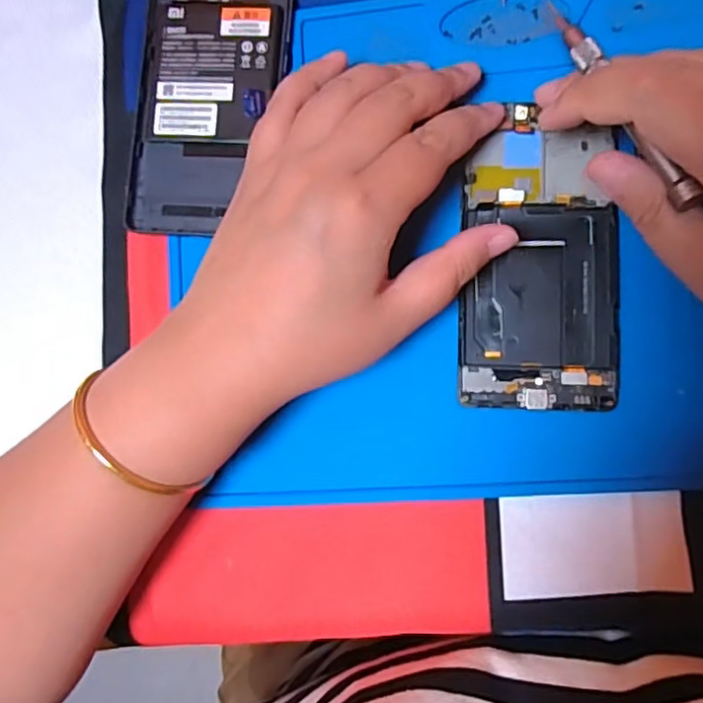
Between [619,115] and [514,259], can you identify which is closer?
[619,115]

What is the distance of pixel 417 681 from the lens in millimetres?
258

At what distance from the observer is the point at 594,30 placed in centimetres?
27.1

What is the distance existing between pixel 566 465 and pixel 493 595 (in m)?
0.06

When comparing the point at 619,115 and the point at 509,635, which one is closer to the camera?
the point at 619,115

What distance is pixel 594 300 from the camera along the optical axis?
26.5cm

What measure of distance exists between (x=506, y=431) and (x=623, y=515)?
5.9 centimetres

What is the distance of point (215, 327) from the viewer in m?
0.24

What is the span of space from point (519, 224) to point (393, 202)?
2.88 inches

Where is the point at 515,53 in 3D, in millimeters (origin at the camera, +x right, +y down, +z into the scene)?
(74, -135, 280)

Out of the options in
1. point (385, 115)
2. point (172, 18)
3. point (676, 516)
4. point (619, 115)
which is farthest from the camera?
point (172, 18)

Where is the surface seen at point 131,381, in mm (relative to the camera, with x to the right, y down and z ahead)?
(-84, 11, 248)

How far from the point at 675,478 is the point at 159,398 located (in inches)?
8.27

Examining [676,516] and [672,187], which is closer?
[672,187]

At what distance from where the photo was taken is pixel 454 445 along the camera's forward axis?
0.901 feet

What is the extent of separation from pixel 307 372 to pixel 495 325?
8.8cm

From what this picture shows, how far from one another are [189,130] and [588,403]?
0.714ft

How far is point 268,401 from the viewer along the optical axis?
0.784 ft

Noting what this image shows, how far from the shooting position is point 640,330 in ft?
0.86

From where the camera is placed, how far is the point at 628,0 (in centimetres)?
26.9

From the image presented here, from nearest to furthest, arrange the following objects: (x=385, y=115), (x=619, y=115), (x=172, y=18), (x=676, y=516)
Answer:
(x=619, y=115), (x=385, y=115), (x=676, y=516), (x=172, y=18)

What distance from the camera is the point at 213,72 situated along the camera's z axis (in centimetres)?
29.4

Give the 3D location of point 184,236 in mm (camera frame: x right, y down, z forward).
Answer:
(-79, -55, 302)
